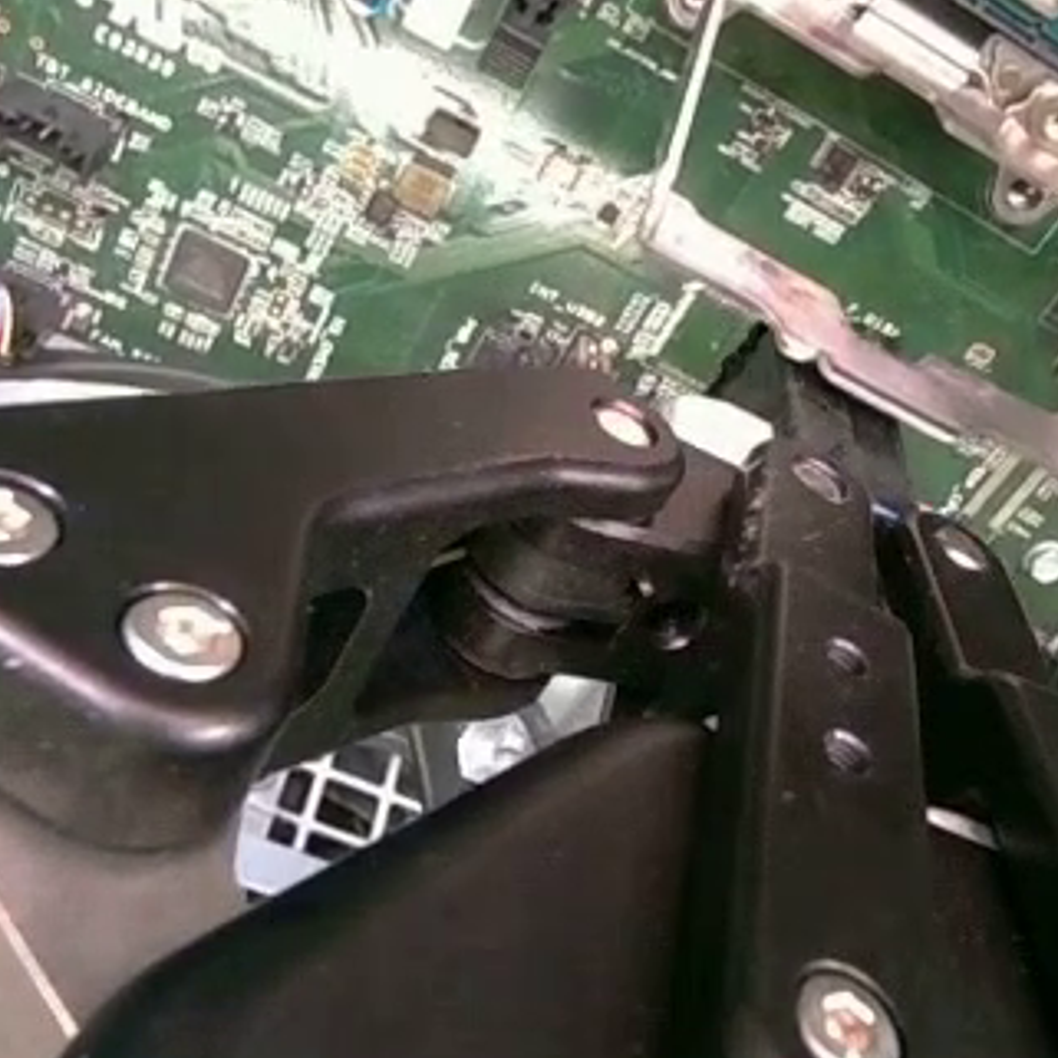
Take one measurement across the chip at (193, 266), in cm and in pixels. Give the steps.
Real size: about 1.2 cm
Endpoints: (168, 254), (242, 291)
Size in the image = sqrt((242 - 168)^2 + (291 - 254)^2) = 83 px
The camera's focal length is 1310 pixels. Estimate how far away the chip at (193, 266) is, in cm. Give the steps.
Depth = focal length * real size / size in the image = 1310 * 1.2 / 83 = 18.9 cm
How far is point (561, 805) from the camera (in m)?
0.08
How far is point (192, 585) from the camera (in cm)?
7.3
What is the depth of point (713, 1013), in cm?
6.2
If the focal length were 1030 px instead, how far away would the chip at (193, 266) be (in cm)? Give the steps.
Depth = focal length * real size / size in the image = 1030 * 1.2 / 83 = 14.9 cm
